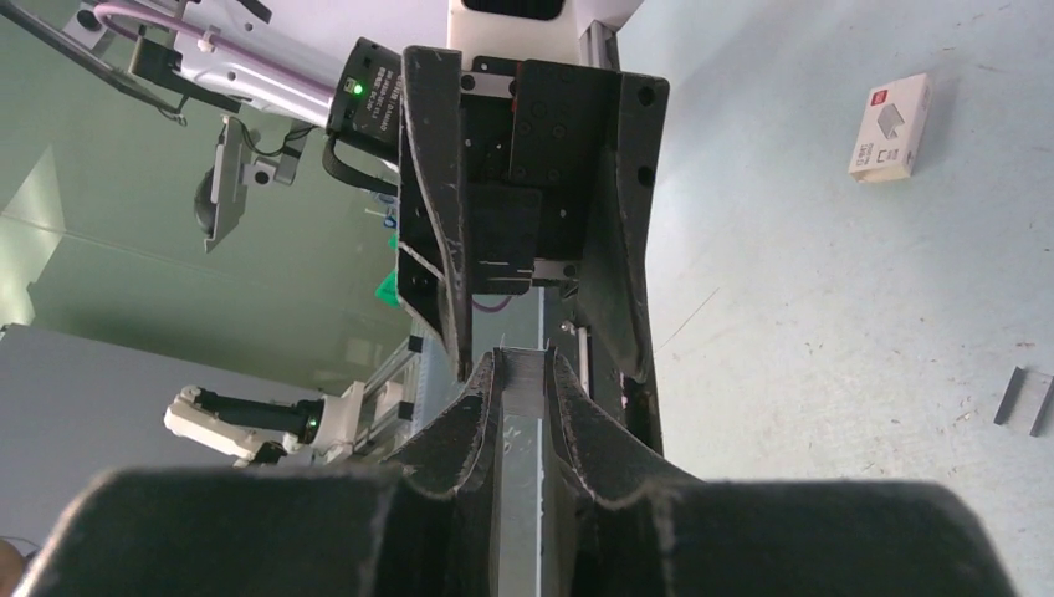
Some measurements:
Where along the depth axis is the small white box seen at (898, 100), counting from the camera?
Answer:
The small white box seen at (898, 100) sits about 29.6 centimeters away.
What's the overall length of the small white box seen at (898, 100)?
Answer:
5.7 centimeters.
